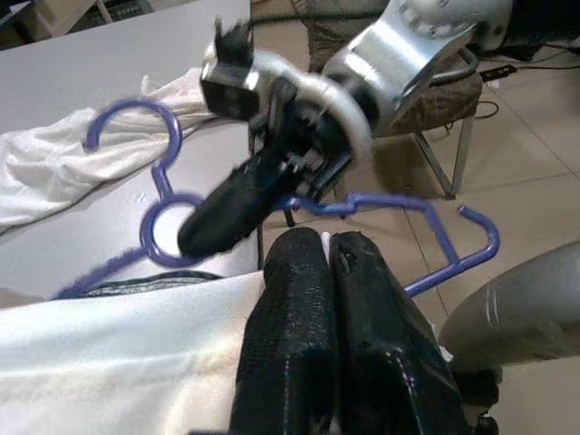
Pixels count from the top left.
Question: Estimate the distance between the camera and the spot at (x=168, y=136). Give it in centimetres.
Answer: 41.6 cm.

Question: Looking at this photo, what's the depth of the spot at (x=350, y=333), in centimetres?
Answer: 6.1 cm.

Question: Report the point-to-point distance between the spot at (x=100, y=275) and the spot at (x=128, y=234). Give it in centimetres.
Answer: 4.4 cm.

